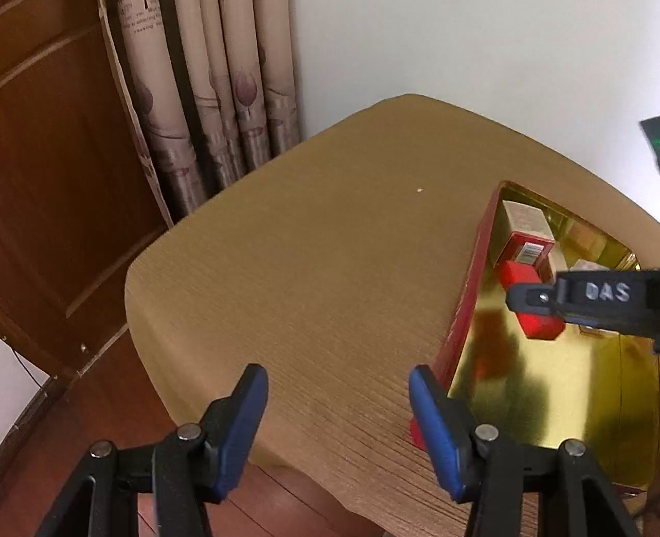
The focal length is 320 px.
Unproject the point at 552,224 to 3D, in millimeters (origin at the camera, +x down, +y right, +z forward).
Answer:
(-48, 225, 259)

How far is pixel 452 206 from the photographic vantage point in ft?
1.033

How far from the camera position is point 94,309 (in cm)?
68.7

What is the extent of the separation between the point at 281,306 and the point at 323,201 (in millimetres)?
128

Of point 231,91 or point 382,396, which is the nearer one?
point 382,396

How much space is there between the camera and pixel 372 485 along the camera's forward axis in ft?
0.509

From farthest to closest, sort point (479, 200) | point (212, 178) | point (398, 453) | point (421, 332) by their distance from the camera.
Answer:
point (212, 178) → point (479, 200) → point (421, 332) → point (398, 453)

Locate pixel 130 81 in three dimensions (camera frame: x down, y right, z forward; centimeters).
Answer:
(-37.5, -39.4, 44.5)

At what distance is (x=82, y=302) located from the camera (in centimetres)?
63.8

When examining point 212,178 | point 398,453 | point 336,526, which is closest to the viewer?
point 398,453

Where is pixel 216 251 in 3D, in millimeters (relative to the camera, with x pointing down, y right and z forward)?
(-16, -105, 276)

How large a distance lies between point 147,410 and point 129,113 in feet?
2.509

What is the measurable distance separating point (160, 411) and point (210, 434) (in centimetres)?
87.0

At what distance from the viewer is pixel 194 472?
0.060 metres

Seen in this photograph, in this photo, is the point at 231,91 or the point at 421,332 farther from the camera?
the point at 231,91

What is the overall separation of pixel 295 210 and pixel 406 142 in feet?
0.681

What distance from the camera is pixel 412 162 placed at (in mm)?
368

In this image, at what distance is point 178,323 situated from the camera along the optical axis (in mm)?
231

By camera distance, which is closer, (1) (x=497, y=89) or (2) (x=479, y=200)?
(2) (x=479, y=200)

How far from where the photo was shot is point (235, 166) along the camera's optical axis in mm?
768

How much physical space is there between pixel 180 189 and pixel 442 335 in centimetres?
66.3

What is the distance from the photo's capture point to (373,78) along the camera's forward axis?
1.946 ft

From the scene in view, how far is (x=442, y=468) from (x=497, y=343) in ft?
0.583
